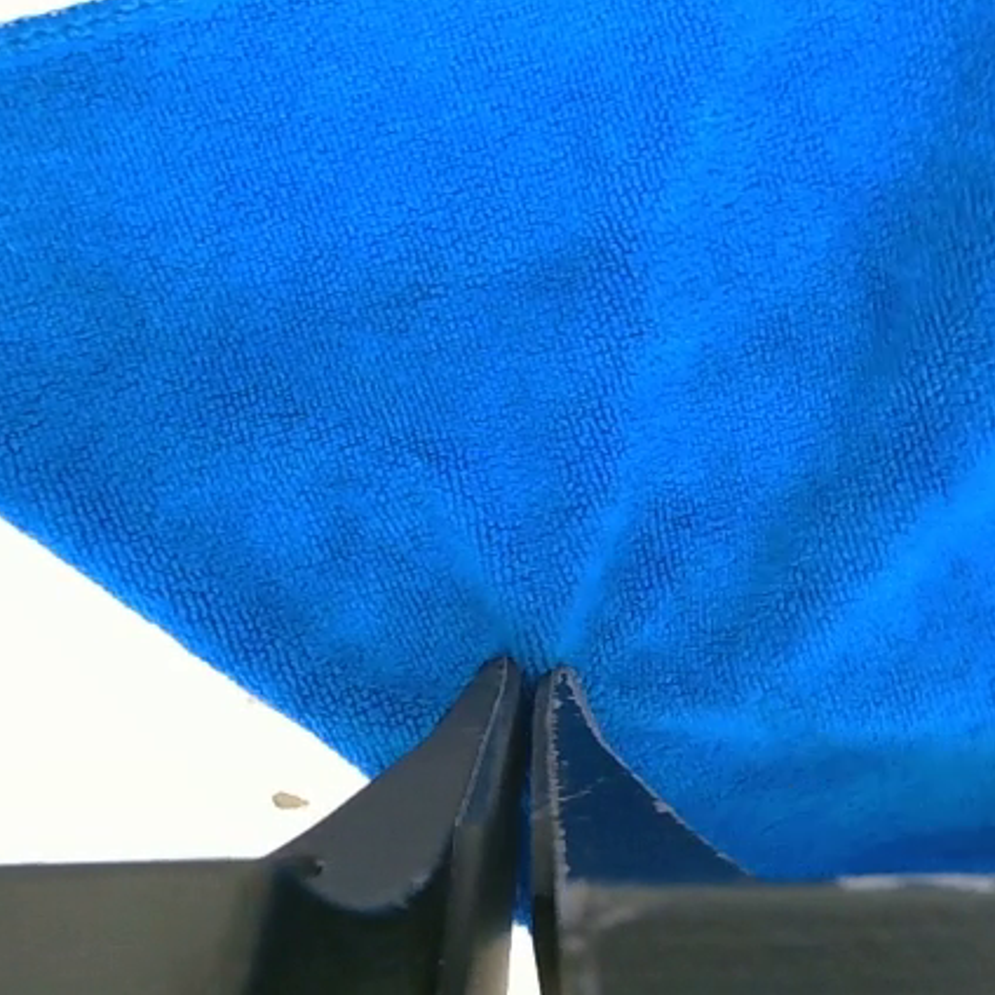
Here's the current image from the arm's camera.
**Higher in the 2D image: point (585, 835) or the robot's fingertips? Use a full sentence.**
In the 2D image, the robot's fingertips appear higher than point (585, 835).

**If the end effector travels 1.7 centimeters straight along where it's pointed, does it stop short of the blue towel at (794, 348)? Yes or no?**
yes

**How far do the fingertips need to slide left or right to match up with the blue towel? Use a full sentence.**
To be in line with the blue towel, the fingertips should slide 4.2 centimeters right.

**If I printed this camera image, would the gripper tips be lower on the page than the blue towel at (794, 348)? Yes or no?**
Yes.

